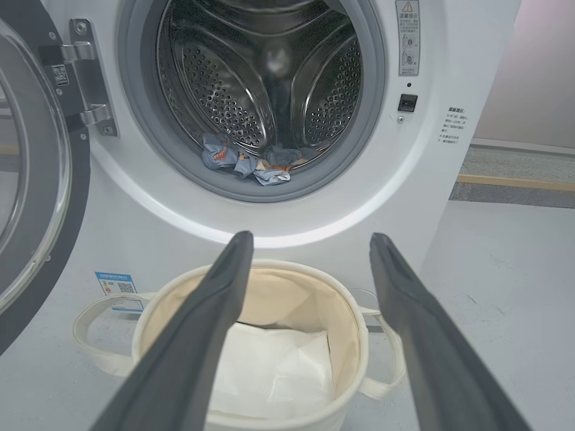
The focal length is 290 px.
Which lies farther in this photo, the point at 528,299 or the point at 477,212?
the point at 477,212

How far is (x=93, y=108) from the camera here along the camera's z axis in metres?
0.408

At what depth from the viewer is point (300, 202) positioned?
48.0cm

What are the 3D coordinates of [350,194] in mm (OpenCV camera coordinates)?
(99, -33, 461)

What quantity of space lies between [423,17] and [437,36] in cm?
2.7

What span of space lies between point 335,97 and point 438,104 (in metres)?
0.379

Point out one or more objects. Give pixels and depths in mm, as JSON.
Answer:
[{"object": "drum", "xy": [262, 72], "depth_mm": 690}]

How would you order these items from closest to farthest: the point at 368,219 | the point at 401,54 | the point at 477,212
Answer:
the point at 401,54 → the point at 368,219 → the point at 477,212

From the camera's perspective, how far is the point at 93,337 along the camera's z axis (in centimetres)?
63.3

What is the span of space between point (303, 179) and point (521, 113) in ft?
4.337

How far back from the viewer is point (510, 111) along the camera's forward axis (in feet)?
3.913

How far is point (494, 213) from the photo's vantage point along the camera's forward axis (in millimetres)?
1037

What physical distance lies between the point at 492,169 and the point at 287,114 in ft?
2.962

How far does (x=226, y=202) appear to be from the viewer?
49.1 cm

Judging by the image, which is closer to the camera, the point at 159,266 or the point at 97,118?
the point at 97,118

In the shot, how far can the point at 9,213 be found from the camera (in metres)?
0.321

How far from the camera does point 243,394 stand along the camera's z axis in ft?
1.541

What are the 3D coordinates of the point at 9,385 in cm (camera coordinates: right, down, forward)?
(-50.0, 30.7, 55.9)
